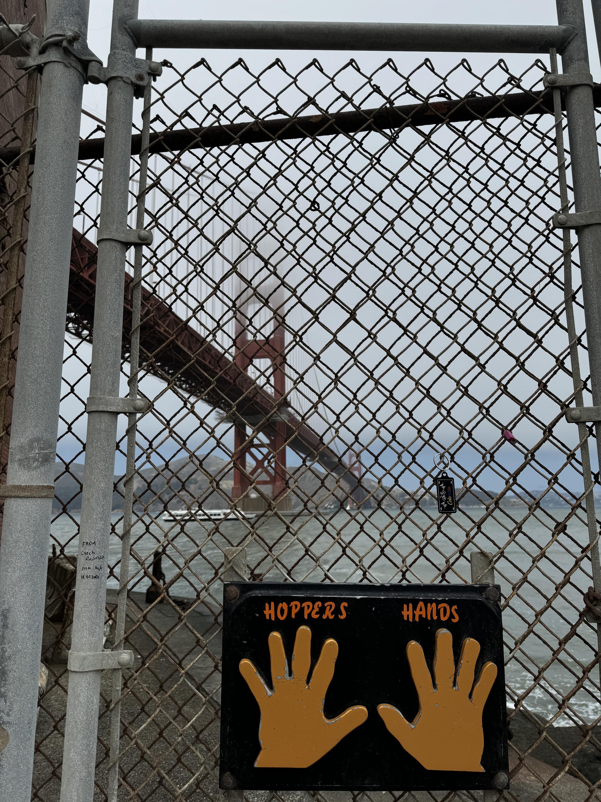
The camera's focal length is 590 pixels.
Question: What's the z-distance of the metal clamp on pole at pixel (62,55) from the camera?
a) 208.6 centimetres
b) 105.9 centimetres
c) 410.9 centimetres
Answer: b

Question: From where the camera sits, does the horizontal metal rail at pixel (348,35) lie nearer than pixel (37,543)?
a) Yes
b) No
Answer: b

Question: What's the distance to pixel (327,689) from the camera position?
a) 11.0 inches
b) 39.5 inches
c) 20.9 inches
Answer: b

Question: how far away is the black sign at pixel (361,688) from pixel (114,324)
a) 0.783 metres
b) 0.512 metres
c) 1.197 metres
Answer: a

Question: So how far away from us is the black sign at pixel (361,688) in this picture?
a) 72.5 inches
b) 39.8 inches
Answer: b

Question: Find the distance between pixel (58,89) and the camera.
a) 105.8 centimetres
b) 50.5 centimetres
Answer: a

